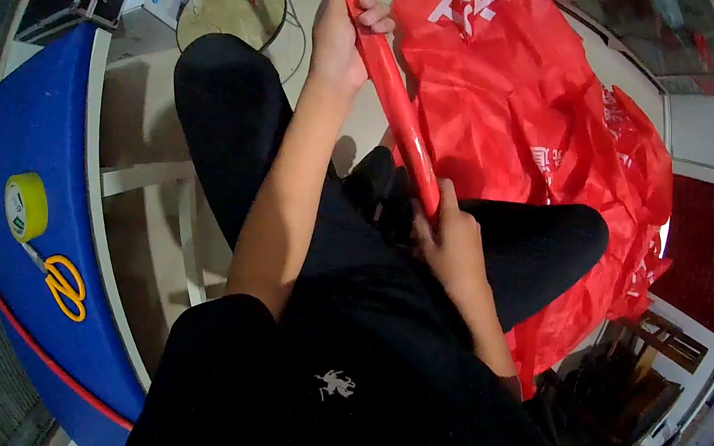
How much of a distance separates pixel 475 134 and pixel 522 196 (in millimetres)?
318

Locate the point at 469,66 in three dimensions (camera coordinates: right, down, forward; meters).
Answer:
(0.372, -0.514, 0.803)

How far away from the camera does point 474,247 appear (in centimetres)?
30.6

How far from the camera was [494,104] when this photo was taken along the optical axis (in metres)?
0.813

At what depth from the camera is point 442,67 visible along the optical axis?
31.35 inches

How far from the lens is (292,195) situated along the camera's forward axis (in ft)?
0.937

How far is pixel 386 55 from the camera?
0.250 m

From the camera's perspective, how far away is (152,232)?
0.882 metres

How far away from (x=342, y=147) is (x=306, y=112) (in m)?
0.614

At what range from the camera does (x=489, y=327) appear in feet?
1.014

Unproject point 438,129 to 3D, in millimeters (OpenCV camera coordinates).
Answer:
(244, -279, 815)

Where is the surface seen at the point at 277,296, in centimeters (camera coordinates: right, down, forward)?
(-8.8, 8.3, 30.9)

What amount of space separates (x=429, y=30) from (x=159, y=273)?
1.322 metres

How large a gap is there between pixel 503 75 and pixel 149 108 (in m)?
1.264

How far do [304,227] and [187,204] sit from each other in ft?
1.886

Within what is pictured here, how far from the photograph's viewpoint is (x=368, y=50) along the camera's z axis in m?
0.246

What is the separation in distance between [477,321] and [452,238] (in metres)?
0.107

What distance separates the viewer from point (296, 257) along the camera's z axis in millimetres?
314
